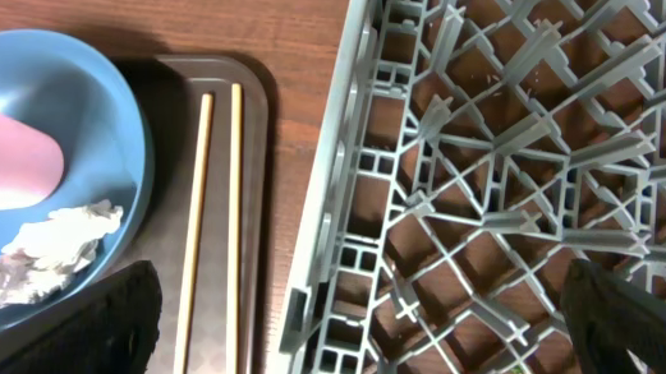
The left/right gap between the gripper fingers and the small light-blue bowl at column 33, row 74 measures 24.6 cm to the left.
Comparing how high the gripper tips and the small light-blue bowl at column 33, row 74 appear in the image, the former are lower.
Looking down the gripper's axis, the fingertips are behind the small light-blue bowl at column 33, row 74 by 23.5 cm.
